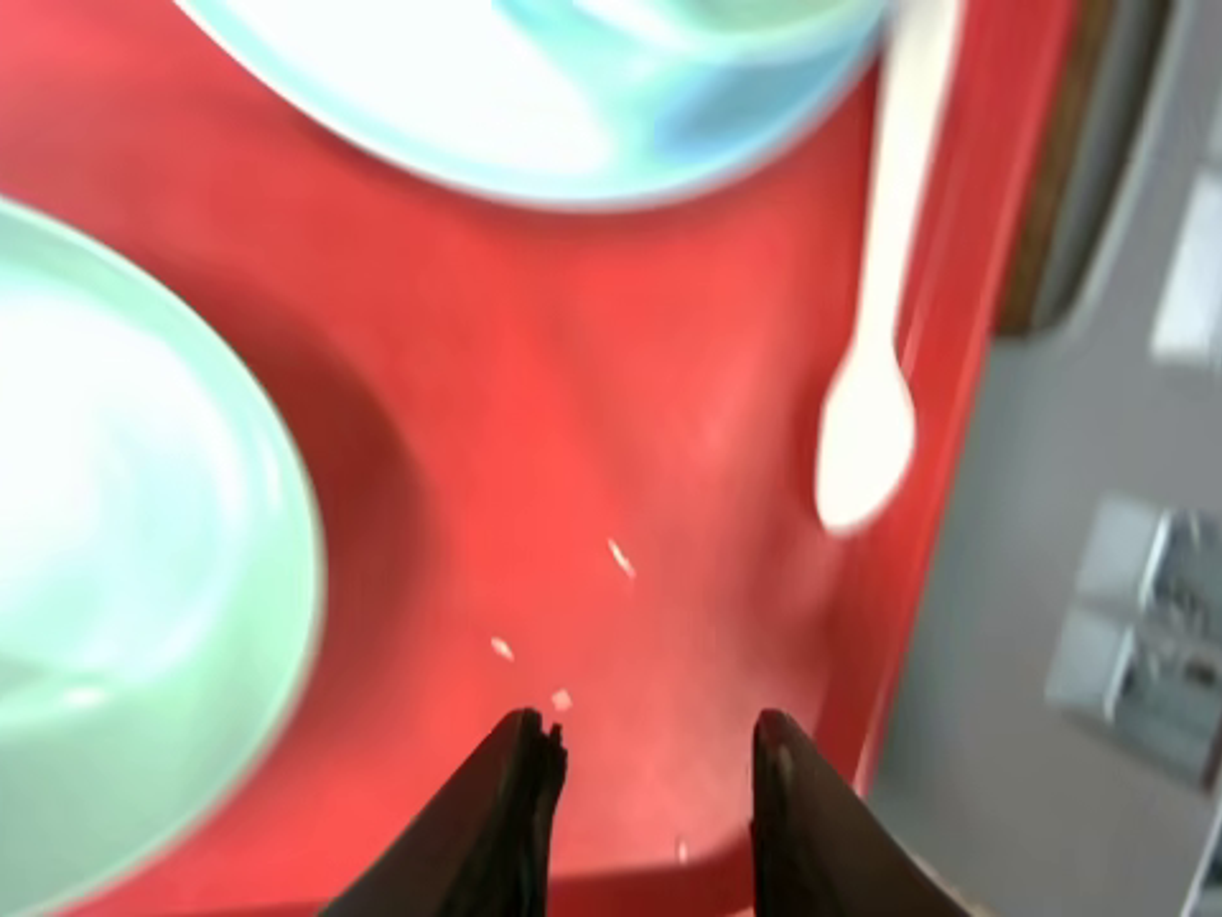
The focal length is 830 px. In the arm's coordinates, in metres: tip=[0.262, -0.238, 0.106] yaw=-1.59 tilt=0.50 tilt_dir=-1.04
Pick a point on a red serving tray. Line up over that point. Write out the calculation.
Red serving tray: pixel (543, 373)
Where the gripper would land: (450, 512)
Gap right in the picture ≈ 0.023 m
Gap up in the picture ≈ 0.032 m
Picture right, in the arm's axes = (cos(yaw), sin(yaw)) = (cos(-1.59), sin(-1.59)) = (-0.019, -1.000)
Picture up, in the arm's axes = (-sin(yaw), cos(yaw)) = (1.000, -0.019)
Move = gap right · picture right + gap up · picture up = 0.023 · (-0.019, -1.000) + 0.032 · (1.000, -0.019) = (0.032, -0.024) m
Goal = tip + move = (0.262, -0.238) + (0.032, -0.024) = (0.294, -0.262) m
Length of the move = √(0.032² + (-0.024)²) = 0.040 m
Lined up before moving (within 0.02 m)? 0.040 ≥ 0.02, so no
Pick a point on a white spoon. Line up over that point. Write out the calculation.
White spoon: pixel (866, 436)
Where the gripper would land: (450, 512)
Gap right in the picture ≈ 0.115 m
Gap up in the picture ≈ 0.013 m
Picture right, in the arm's axes = (cos(yaw), sin(yaw)) = (cos(-1.59), sin(-1.59)) = (-0.019, -1.000)
Picture up, in the arm's axes = (-sin(yaw), cos(yaw)) = (1.000, -0.019)
Move = gap right · picture right + gap up · picture up = 0.115 · (-0.019, -1.000) + 0.013 · (1.000, -0.019) = (0.011, -0.115) m
Goal = tip + move = (0.262, -0.238) + (0.011, -0.115) = (0.273, -0.353) m
Length of the move = √(0.011² + (-0.115)²) = 0.116 m
Lined up before moving (within 0.02 m)? 0.116 ≥ 0.02, so no
